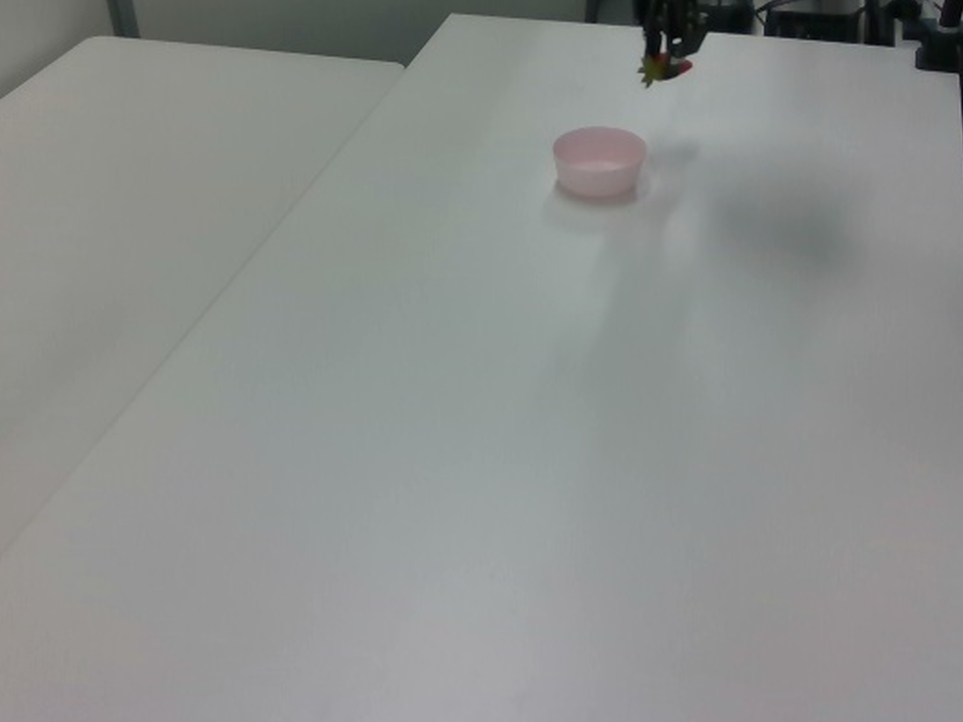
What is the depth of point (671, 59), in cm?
139.7
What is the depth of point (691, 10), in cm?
133.5
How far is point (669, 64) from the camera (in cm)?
140.1
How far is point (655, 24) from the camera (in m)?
1.422
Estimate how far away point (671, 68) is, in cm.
140.5
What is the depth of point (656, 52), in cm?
144.3
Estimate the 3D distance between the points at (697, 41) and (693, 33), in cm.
2.1
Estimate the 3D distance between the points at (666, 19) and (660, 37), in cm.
6.8
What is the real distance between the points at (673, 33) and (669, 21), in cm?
1.8
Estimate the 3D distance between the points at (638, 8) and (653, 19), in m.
0.033
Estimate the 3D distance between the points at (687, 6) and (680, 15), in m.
0.013
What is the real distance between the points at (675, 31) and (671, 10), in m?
0.030
